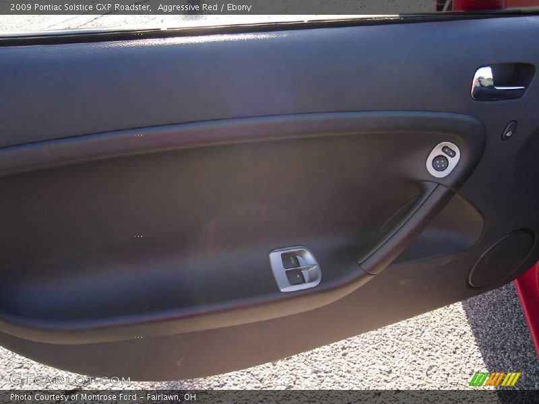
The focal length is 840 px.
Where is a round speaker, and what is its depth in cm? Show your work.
Location: (502, 258)
Edges: (470, 285), (533, 233)
Apparent size = √((533 − 470)² + (285 − 233)²) = 82 px
Physical size ≈ 16.9 cm
Depth = focal length × physical size / apparent size = 840 × 16.9 / 82 = 173.1 cm
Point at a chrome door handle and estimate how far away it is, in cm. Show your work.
Location: (490, 89)
Edges: (472, 81), (521, 95)
Apparent size = √((521 − 472)² + (95 − 81)²) = 51 px
Physical size ≈ 9.5 cm
Depth = focal length × physical size / apparent size = 840 × 9.5 / 51 = 156.5 cm
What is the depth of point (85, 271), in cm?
156.2
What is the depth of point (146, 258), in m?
1.584
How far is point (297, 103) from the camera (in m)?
1.509
